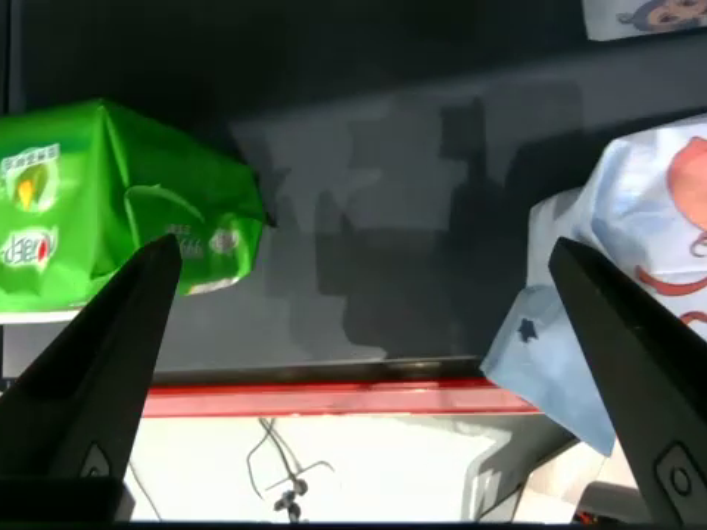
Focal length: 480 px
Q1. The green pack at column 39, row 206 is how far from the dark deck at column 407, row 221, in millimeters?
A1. 148 millimetres.

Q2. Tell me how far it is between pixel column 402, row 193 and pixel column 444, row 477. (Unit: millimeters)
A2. 1038 millimetres.

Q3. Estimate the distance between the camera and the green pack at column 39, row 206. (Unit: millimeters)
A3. 155 millimetres.

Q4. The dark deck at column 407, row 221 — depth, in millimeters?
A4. 228 millimetres.

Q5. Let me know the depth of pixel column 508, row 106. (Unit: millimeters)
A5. 225 millimetres.

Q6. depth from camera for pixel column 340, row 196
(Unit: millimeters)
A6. 236 millimetres.

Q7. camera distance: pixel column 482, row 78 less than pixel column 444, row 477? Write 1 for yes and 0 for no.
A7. 1

